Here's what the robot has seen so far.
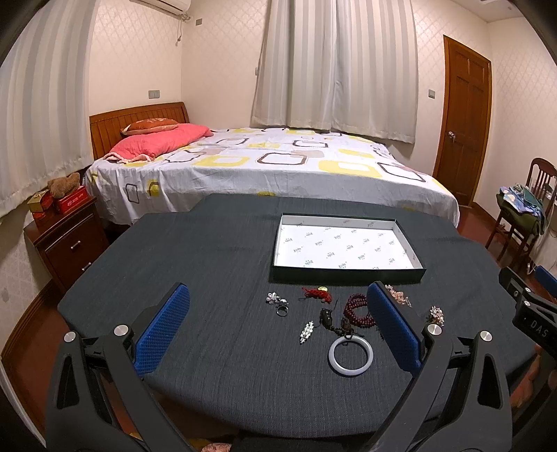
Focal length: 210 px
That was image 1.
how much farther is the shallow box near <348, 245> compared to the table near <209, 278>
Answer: The shallow box near <348, 245> sits deeper in the scene than the table near <209, 278>, by 98 mm.
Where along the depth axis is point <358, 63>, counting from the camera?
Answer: Relative to the camera, point <358, 63> sits at a depth of 1510 mm.
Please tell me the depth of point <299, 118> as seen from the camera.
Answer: The estimated depth of point <299, 118> from the camera is 1903 mm.
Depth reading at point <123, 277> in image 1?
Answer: By my estimate, point <123, 277> in image 1 is 382 mm from the camera.
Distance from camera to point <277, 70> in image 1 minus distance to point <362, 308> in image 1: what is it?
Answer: Point <277, 70> in image 1 is farther from the camera than point <362, 308> in image 1 by 1356 mm.
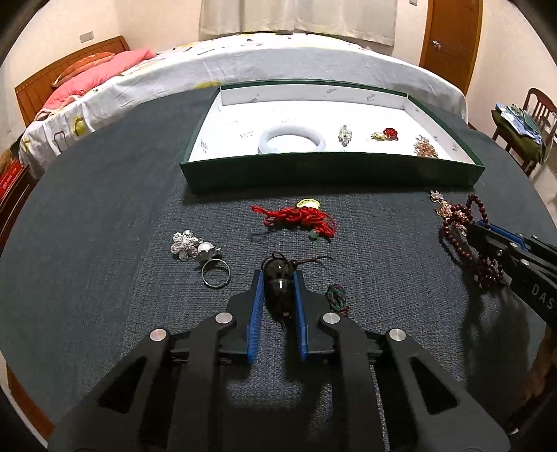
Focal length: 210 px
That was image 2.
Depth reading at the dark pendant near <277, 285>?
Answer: The distance from the camera to the dark pendant near <277, 285> is 110 mm.
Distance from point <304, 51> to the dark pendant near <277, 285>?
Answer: A straight line from the dark pendant near <277, 285> to point <304, 51> would be 573 mm long.
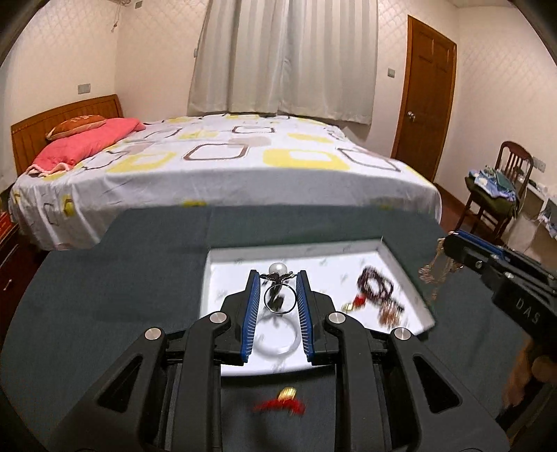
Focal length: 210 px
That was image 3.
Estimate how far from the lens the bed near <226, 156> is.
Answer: In this image, the depth of the bed near <226, 156> is roughly 652 mm.
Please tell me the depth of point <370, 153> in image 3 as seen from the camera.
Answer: From the lens, point <370, 153> in image 3 is about 896 mm away.
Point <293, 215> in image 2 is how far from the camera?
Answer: Relative to the camera, point <293, 215> in image 2 sits at a depth of 150 mm.
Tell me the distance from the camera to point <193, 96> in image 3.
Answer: Point <193, 96> in image 3 is at a depth of 1553 mm.
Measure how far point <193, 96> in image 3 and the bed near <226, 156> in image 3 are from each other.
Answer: distance from point <193, 96> in image 3 to the bed near <226, 156> in image 3 is roughly 1418 mm
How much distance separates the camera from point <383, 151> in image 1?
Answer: Point <383, 151> in image 1 sits 1563 mm from the camera.
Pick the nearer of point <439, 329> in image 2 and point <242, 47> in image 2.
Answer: In the depth comparison of point <439, 329> in image 2 and point <242, 47> in image 2, the closer one is point <439, 329> in image 2.
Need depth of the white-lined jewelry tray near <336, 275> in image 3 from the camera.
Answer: The white-lined jewelry tray near <336, 275> in image 3 lies at roughly 351 mm from the camera.
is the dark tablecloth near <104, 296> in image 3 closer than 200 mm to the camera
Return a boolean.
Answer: False
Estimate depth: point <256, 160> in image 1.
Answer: Point <256, 160> in image 1 has a depth from the camera of 956 mm.
